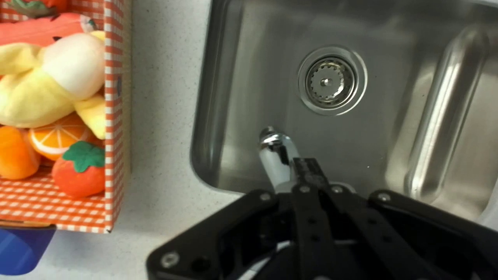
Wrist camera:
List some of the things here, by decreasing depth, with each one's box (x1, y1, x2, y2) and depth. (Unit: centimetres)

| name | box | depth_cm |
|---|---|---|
| metal sink strainer | [298, 46, 367, 115] | 48.6 |
| stainless steel sink | [191, 0, 498, 220] | 47.5 |
| blue plastic cup | [0, 228, 56, 275] | 28.5 |
| plush orange slice | [0, 126, 40, 180] | 28.5 |
| plush orange slice | [29, 113, 96, 161] | 28.2 |
| red checkered box | [0, 0, 132, 233] | 27.8 |
| plush strawberry | [52, 141, 105, 198] | 26.3 |
| yellow plush banana | [0, 31, 105, 139] | 23.4 |

